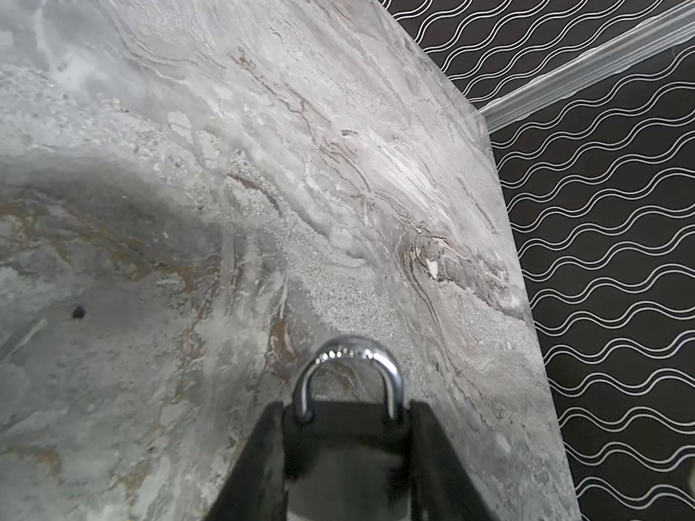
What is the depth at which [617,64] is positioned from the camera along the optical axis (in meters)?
0.56

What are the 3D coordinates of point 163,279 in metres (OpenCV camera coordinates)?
(-0.080, 0.007, 0.161)

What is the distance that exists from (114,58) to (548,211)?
641mm

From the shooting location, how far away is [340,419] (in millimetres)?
94

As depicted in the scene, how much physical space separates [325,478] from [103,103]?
0.17 m

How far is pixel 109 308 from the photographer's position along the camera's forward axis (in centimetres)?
14.4

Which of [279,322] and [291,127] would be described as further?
[291,127]

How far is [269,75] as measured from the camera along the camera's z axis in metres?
0.24

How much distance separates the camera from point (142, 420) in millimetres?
146

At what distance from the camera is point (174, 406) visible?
0.510 feet

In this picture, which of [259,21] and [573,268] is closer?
[259,21]

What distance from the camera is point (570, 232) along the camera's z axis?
585 millimetres

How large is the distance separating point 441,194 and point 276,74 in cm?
23.6

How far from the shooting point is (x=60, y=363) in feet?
0.43

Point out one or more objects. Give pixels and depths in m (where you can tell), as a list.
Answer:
- silver shackle (348, 364)
- black padlock (345, 453): 0.091 m

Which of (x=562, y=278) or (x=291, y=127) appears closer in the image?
(x=291, y=127)

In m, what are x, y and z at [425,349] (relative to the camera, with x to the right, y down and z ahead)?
(0.065, 0.067, 0.309)

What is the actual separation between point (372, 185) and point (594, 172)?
0.47 metres
